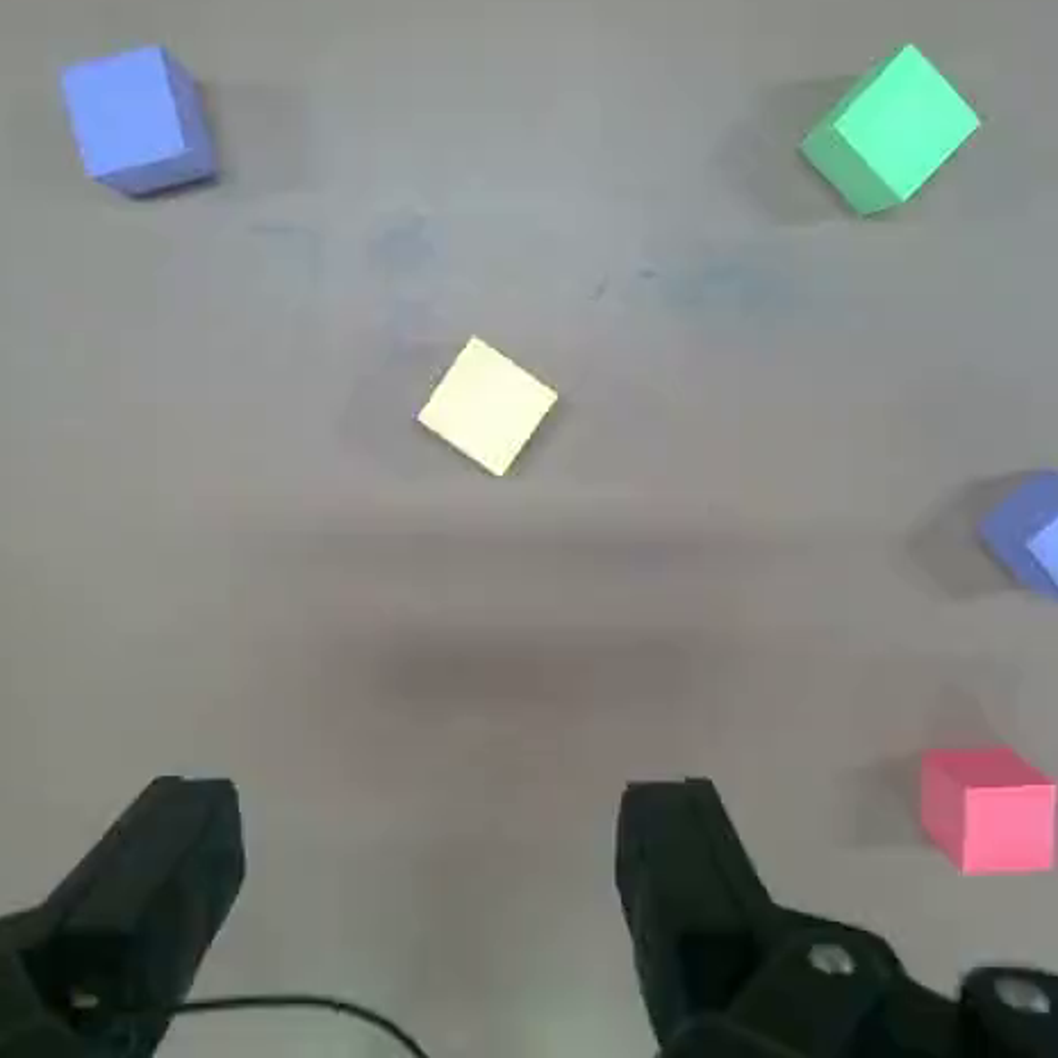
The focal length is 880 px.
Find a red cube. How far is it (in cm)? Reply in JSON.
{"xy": [988, 806], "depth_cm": 57.1}
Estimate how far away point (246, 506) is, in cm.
59.4
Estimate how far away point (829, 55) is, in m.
0.55
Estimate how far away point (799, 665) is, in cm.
61.6
